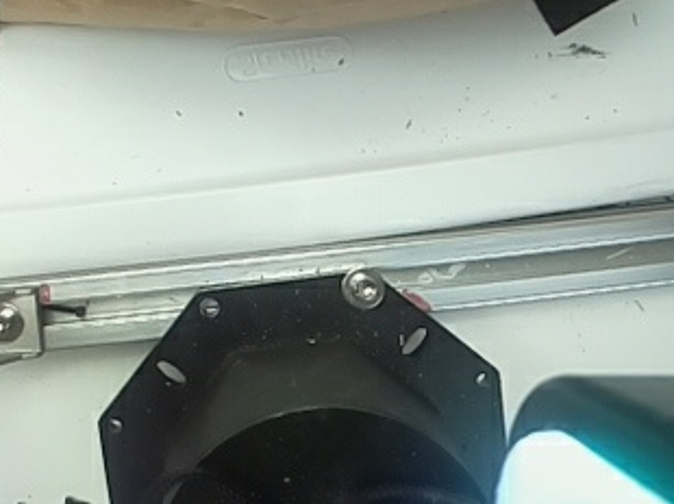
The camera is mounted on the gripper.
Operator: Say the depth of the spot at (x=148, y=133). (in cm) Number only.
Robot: 28.2
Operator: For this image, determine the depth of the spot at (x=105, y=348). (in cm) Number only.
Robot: 30.1
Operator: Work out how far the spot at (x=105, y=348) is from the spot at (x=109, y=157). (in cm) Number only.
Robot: 8.3
